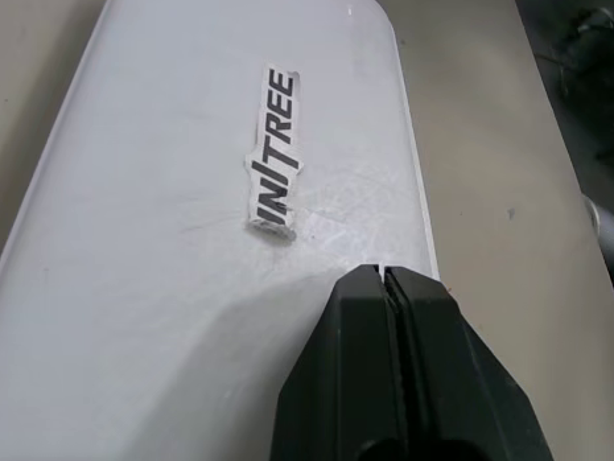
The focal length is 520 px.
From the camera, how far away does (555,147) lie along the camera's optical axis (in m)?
0.231

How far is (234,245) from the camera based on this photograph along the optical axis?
101 millimetres

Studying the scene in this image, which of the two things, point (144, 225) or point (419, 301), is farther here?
point (144, 225)

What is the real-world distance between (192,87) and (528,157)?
15.5cm

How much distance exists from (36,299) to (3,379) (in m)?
0.013

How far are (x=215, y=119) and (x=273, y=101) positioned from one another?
0.016 metres

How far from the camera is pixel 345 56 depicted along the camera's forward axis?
148 millimetres

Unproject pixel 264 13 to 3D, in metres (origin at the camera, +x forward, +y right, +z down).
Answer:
(0.141, -0.011, -0.058)

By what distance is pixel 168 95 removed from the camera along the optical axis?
0.115 m

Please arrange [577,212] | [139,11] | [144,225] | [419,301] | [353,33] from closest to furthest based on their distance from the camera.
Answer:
[419,301], [144,225], [139,11], [353,33], [577,212]

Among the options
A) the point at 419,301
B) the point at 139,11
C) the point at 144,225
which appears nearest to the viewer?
the point at 419,301

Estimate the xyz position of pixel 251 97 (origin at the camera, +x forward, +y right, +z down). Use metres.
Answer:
(0.123, -0.013, -0.031)

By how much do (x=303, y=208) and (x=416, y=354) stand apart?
0.052 meters

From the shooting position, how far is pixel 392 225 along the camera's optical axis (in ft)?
0.389

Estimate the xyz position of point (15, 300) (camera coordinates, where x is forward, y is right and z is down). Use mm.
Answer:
(81, -44, 11)

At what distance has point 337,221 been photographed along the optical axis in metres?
0.113

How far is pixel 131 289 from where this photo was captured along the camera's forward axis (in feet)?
0.293

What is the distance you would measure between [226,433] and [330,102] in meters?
0.085

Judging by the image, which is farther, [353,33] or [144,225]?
[353,33]

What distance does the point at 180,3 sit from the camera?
129mm

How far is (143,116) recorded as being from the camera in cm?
10.9

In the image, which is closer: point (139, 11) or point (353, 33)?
point (139, 11)
